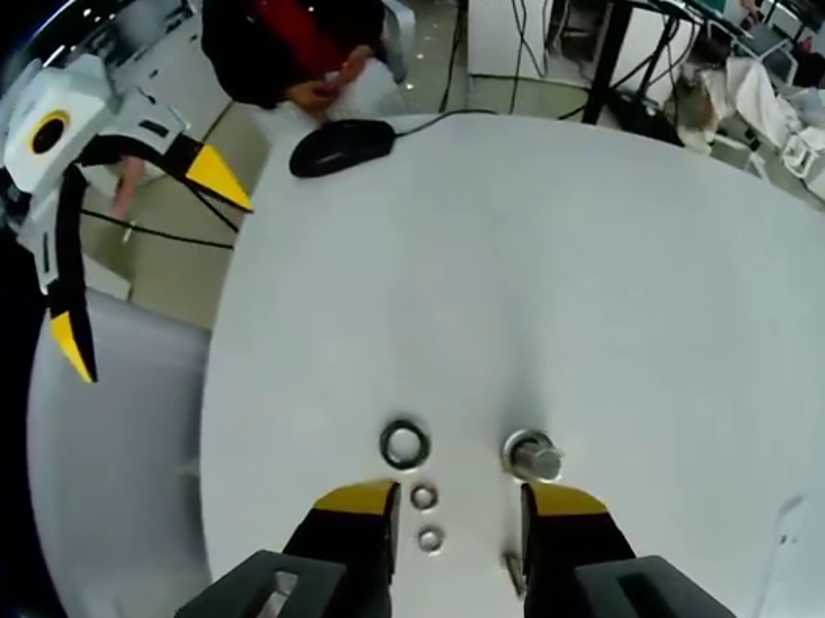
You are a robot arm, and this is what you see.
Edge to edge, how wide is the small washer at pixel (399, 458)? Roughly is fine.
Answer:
That'd be about 3 centimeters.
